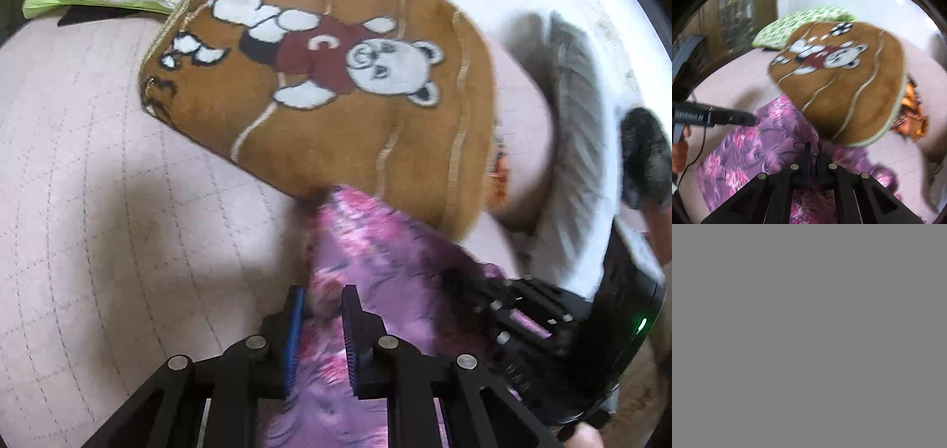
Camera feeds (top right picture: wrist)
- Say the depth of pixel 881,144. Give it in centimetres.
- Somewhere near 16.7 centimetres.
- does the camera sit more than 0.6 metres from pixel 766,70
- no
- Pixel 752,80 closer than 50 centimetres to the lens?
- yes
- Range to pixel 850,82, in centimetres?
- 16.7 centimetres, roughly.
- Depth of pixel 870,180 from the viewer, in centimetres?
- I'd say 5.3 centimetres.
